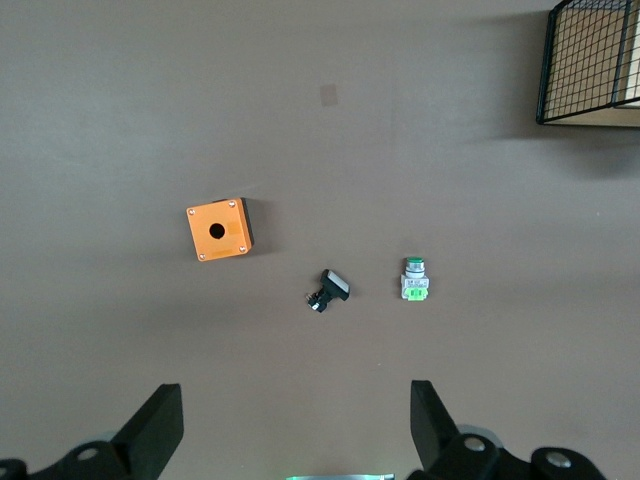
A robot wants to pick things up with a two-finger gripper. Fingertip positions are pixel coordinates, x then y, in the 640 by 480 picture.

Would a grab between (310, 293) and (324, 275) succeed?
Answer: No

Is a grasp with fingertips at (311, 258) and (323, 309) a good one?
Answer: No

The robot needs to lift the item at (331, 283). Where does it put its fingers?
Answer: [[313, 283], [353, 293]]

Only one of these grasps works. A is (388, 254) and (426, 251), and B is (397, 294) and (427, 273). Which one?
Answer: B

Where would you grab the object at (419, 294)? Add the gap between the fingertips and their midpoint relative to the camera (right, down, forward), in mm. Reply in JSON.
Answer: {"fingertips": [[394, 276], [431, 276]], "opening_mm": 57, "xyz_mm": [141, 51, 608]}

